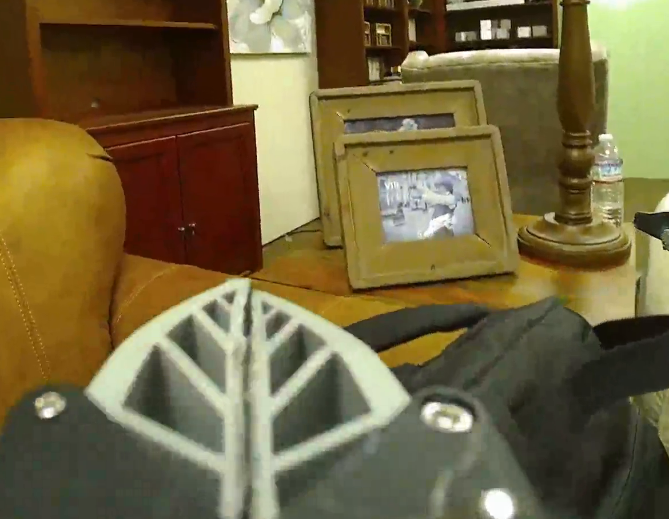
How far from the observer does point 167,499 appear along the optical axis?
0.219 ft

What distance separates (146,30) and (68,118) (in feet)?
1.433

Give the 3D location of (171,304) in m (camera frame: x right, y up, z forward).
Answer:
(-0.221, -0.069, 0.770)

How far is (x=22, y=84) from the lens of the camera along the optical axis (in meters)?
1.403

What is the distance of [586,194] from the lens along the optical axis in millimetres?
1068

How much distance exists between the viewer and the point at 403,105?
3.824 ft

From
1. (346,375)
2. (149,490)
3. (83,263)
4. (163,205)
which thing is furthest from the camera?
(163,205)

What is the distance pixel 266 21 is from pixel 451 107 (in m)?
1.871

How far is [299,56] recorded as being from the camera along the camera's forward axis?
10.074 feet

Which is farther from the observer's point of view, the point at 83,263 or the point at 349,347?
the point at 83,263

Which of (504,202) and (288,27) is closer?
(504,202)

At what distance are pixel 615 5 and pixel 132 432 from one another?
4.908m

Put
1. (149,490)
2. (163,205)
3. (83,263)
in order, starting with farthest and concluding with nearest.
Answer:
(163,205), (83,263), (149,490)

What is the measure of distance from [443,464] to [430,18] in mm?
4767

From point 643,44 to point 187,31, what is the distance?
3.598 m

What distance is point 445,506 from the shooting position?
68mm

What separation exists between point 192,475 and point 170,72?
2363 millimetres

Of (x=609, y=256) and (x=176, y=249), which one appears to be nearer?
(x=609, y=256)

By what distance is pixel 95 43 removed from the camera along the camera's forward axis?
183.5cm

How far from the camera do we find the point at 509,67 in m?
1.944

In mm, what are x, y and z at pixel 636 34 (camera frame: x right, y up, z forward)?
(2324, 1619, 4045)

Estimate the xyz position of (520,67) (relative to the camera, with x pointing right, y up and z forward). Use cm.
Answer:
(66.8, 65.4, 193.0)

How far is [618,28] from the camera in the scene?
408.4cm
